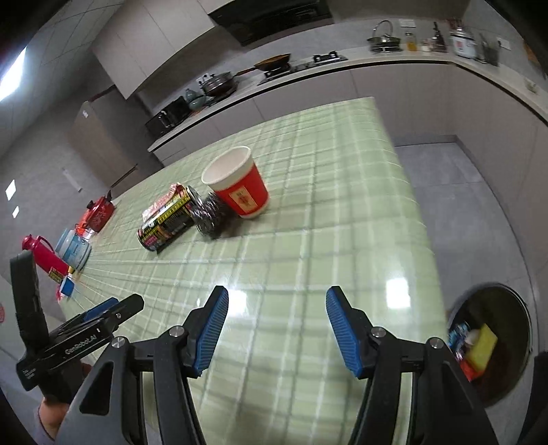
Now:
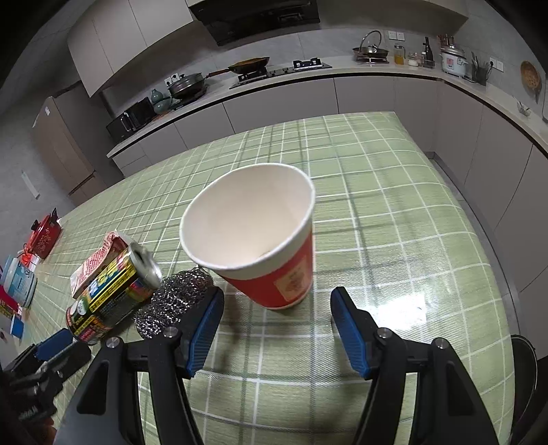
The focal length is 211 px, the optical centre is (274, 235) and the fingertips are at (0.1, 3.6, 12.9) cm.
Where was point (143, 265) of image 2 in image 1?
[194, 196]
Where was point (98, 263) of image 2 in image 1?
[164, 202]
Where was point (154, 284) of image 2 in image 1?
[199, 204]
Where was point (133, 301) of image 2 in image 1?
[185, 216]
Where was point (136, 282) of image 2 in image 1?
[190, 203]
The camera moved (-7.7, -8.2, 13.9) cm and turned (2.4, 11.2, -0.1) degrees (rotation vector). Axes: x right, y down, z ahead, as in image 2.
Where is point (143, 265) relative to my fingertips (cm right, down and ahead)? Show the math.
Match in image 1: (194, 196)
Lens distortion: too large to triangulate
Estimated depth ≈ 17.6 cm
Right of the camera ≈ -12.9 cm
Down from the camera ≈ 3.0 cm
From the fingertips = (right, down, depth) - fingertips = (-12.9, 3.0, 17.6) - (0.1, 3.6, 12.9) = (-13.0, -0.6, 4.7) cm
Between the fingers? no
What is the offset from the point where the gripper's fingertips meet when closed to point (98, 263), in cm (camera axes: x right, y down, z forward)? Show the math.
Match in image 1: (164, 202)
Lens distortion: too large to triangulate
Estimated depth ≈ 17.7 cm
Right of the camera ≈ -20.4 cm
Down from the camera ≈ 3.3 cm
From the fingertips = (right, down, depth) - fingertips = (-20.4, 3.3, 17.7) - (0.1, 3.6, 12.9) = (-20.5, -0.3, 4.8) cm
Between the fingers? no
